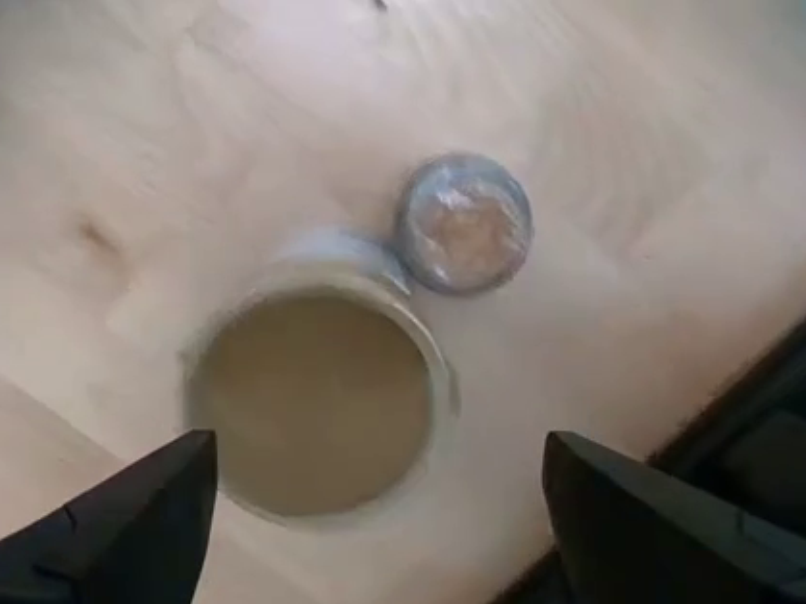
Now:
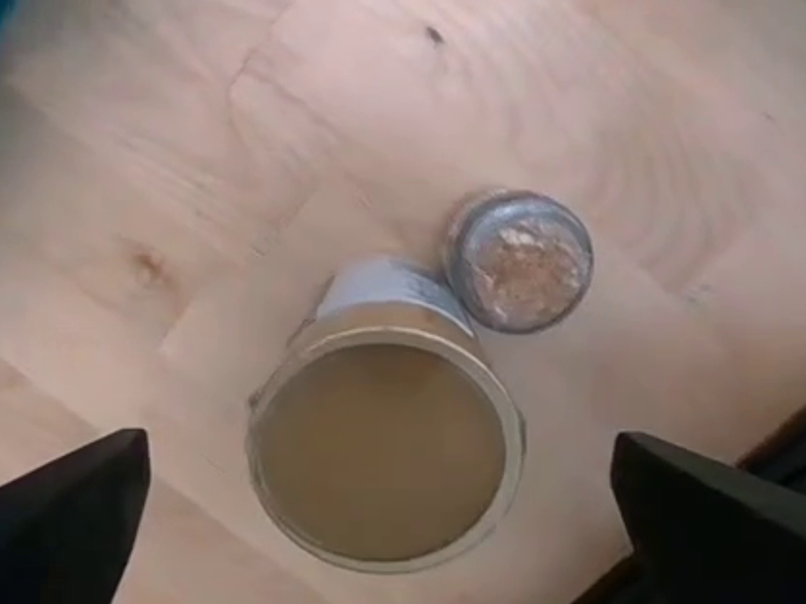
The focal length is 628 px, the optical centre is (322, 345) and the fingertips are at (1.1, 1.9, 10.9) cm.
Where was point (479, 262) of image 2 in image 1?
[420, 224]
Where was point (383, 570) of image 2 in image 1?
[310, 526]
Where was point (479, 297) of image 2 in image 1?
[422, 259]
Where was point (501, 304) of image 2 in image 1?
[442, 266]
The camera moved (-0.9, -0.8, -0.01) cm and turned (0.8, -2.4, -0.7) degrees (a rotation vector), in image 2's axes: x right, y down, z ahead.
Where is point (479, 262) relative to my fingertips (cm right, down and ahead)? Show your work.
In image 1: (420, 224)
Lens distortion: small
Corrected for the turn = (420, 224) rotated by (-0.8, 2.4, 0.7) degrees = (448, 234)
Shift in x = 448 - 479 = -31 px
Pixels from centre = 448 - 322 = 126 px
Depth = (focal length * move right - pixels from centre * move ahead) / shift = (628 * (-0.9) - 126 * (-0.01)) / (-31) = (-565.2 - (-1.26)) / (-31) = -563.94 / (-31) = 18.2 cm
Right of the camera = (x - centre x) * depth / focal length = (479 - 322) * 18.2 / 628 = 4.5 cm
Down from the camera = (y - centre y) * depth / focal length = (262 - 345) * 18.2 / 628 = -2.4 cm
Offset = (right, down, depth) - fingertips = (4.5, -2.4, 18.2) - (1.1, 1.9, 10.9) = (3.4, -4.3, 7.3) cm
Between the fingers? no
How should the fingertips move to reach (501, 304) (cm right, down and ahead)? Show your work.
In image 1: (442, 266)
Lens distortion: small
Corrected for the turn = (442, 266) rotated by (-0.8, 2.4, 0.7) degrees = (470, 276)
Shift in x = 470 - 501 = -31 px
Pixels from centre = 470 - 322 = 148 px
Depth = (focal length * move right - pixels from centre * move ahead) / shift = (628 * (-0.9) - 148 * (-0.01)) / (-31) = (-565.2 - (-1.48)) / (-31) = -563.72 / (-31) = 18.2 cm
Right of the camera = (x - centre x) * depth / focal length = (501 - 322) * 18.2 / 628 = 5.2 cm
Down from the camera = (y - centre y) * depth / focal length = (304 - 345) * 18.2 / 628 = -1.2 cm
Offset = (right, down, depth) - fingertips = (5.2, -1.2, 18.2) - (1.1, 1.9, 10.9) = (4.1, -3.1, 7.3) cm
Between the fingers? no
